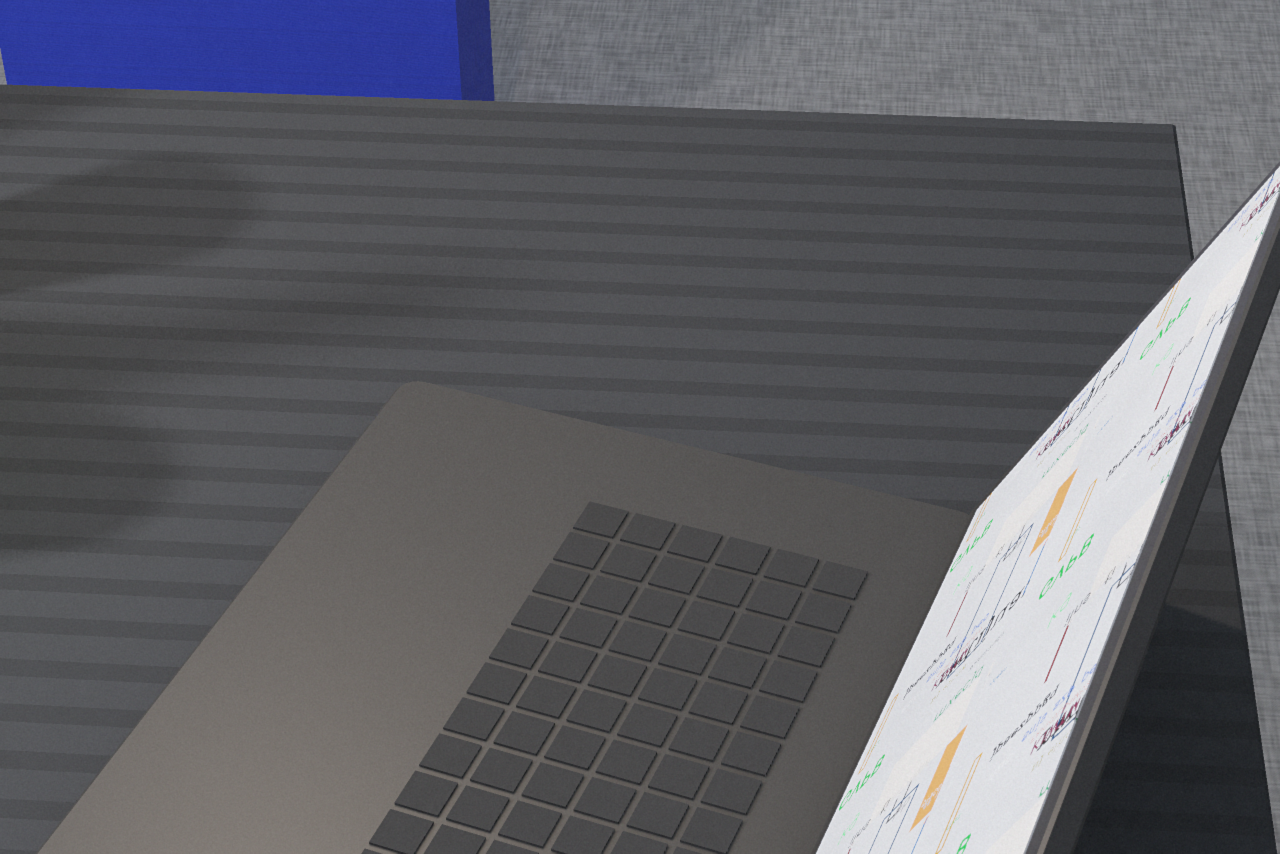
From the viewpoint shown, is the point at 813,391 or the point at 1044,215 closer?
the point at 813,391

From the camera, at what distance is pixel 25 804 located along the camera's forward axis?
0.898 metres

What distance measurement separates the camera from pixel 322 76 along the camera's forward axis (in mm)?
2499

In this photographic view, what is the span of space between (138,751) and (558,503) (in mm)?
191

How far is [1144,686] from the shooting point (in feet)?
3.073

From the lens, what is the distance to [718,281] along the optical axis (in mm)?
1136

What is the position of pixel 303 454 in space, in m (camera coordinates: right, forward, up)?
(-0.134, 1.046, -0.011)

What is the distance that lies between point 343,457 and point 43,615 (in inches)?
5.17

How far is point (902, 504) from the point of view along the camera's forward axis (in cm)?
99.8

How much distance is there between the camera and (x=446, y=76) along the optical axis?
2.487 metres

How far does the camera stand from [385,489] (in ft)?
3.311

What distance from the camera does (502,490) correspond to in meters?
1.008

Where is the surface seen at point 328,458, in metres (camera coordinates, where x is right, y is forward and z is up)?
(-0.124, 1.044, -0.012)

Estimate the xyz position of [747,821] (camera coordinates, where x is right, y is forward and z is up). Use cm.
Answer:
(3.6, 87.2, -13.1)

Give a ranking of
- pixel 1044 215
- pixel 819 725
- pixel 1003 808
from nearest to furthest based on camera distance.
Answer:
pixel 1003 808 < pixel 819 725 < pixel 1044 215

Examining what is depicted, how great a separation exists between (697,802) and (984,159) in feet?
1.432

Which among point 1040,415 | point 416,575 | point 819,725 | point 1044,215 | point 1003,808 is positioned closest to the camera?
point 1003,808

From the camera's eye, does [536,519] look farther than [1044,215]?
No

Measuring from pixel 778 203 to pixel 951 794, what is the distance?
0.507 metres

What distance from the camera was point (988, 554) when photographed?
899 mm

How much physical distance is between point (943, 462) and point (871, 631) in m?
0.117

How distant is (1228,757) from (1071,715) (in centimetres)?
28.1
